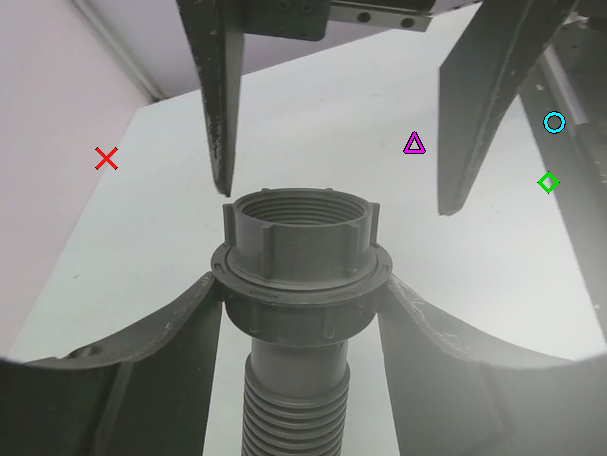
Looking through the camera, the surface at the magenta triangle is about 46.2 cm away.
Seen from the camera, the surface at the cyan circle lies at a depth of 40.4 cm.
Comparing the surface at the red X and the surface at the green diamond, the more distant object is the surface at the red X.
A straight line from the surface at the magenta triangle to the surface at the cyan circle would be 15.0 cm long.
